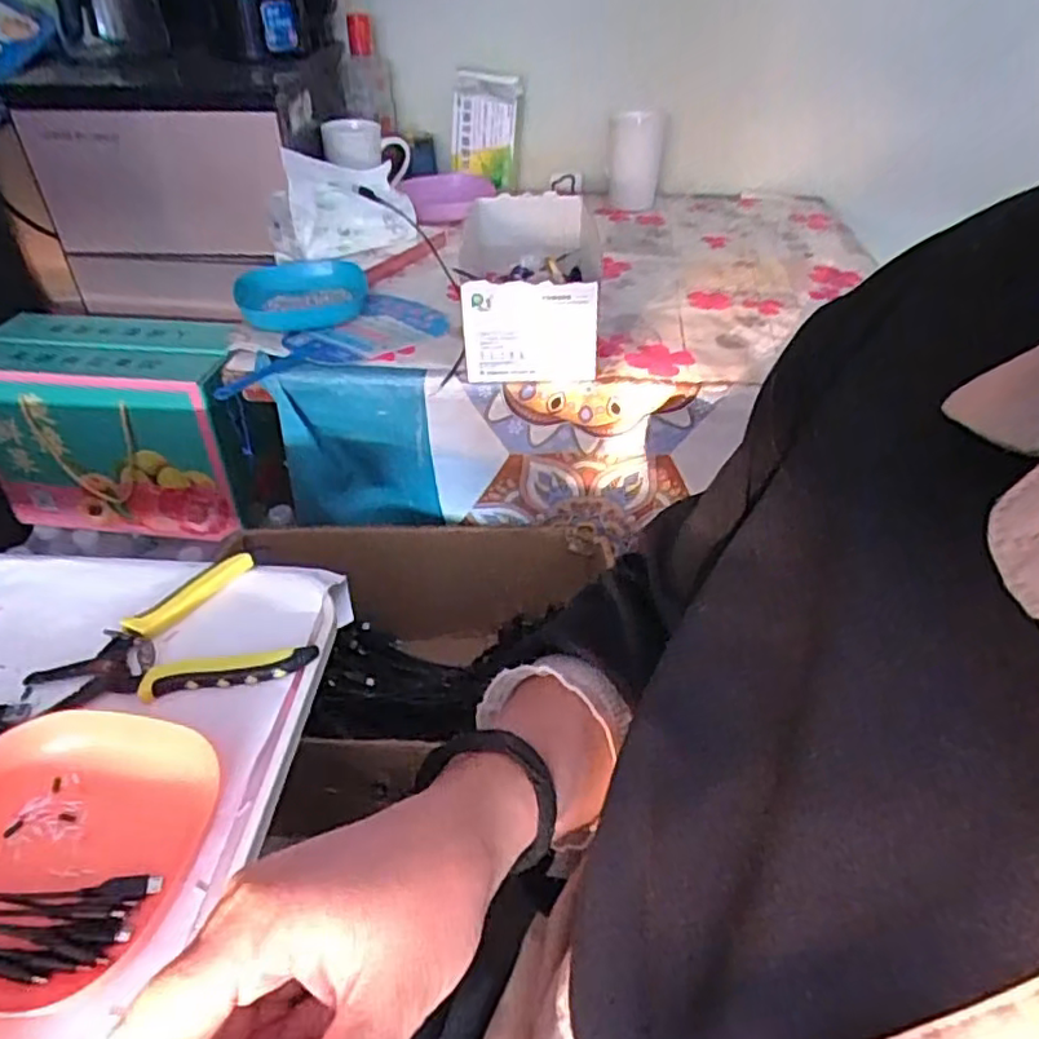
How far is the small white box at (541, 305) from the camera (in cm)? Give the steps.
Opposite edges: (529, 193), (529, 382)
Physical span parallel to the image plane ≈ 19.8 cm
Apparent span = 382 - 193 = 189 px
Focal length ≈ 750 px
Distance = focal length · physical span / apparent span = 750 · 19.8 / 189 = 78.6 cm
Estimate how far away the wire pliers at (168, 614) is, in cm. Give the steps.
Opposite edges: (0, 712), (252, 560)
Physical span parallel to the image plane ≈ 19.2 cm
Apparent span = √((252 - 0)² + (712 - 560)²) = 294 px
Distance = focal length · physical span / apparent span = 750 · 19.2 / 294 = 49.0 cm
